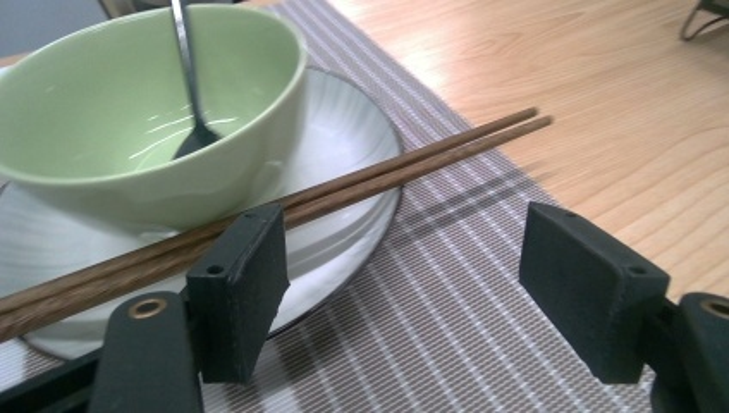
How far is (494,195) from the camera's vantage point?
0.195 meters

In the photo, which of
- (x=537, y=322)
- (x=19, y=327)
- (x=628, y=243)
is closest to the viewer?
(x=19, y=327)

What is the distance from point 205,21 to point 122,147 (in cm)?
7.4

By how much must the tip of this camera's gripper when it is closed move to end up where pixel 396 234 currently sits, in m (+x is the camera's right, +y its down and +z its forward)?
(0.006, 0.006, 0.068)

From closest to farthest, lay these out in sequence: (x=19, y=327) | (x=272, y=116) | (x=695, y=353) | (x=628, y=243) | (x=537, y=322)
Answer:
(x=695, y=353) < (x=19, y=327) < (x=272, y=116) < (x=537, y=322) < (x=628, y=243)

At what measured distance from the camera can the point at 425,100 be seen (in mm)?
249

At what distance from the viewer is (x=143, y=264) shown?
0.106 meters

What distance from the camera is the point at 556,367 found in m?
0.141

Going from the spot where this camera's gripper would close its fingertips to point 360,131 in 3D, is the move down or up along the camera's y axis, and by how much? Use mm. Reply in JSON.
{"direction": "up", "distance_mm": 48}

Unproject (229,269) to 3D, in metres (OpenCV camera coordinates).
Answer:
(-0.025, 0.012, 0.069)

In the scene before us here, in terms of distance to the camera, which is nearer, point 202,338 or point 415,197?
point 202,338

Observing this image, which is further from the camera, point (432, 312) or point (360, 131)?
point (360, 131)

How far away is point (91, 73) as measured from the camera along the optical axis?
0.169 metres

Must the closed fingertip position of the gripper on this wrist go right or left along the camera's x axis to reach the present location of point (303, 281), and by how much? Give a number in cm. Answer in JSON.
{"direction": "left", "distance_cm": 3.5}

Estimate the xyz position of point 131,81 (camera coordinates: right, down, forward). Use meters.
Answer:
(-0.114, -0.061, 0.180)

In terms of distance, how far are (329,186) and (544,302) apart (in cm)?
8.8

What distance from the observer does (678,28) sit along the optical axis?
303 mm

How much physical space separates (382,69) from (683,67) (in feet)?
0.708

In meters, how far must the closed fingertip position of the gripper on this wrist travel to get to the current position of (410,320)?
0.058

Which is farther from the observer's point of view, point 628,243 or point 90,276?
point 628,243

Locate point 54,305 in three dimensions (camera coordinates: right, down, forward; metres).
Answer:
(-0.078, 0.025, 0.092)

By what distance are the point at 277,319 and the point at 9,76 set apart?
14.1 centimetres

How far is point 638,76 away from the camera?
0.261m

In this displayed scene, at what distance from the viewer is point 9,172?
108 mm

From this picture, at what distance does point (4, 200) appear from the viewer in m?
0.161

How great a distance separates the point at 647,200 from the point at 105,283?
23.4 cm

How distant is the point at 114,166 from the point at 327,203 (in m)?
0.110
